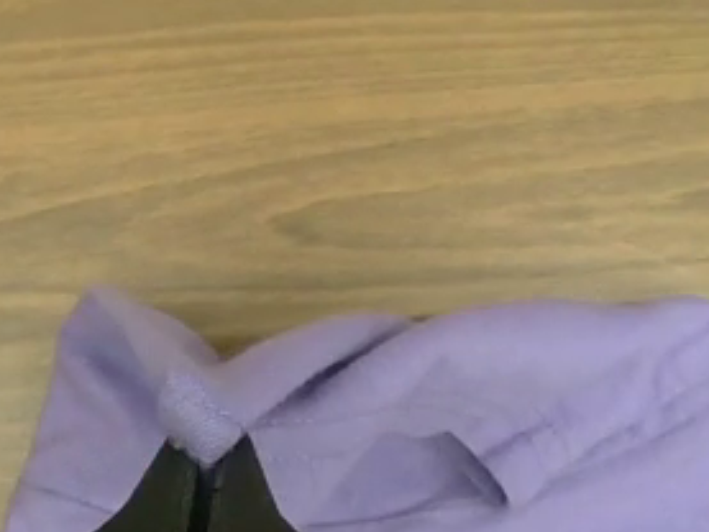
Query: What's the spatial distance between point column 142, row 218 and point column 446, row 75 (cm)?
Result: 9.3 centimeters.
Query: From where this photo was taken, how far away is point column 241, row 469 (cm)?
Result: 12.4 centimeters.
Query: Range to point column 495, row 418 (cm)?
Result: 25.0 centimeters.
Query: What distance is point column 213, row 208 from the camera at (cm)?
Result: 27.0 centimeters.
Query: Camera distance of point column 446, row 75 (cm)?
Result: 28.6 centimeters.
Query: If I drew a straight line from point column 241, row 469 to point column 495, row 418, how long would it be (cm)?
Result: 13.6 centimeters.
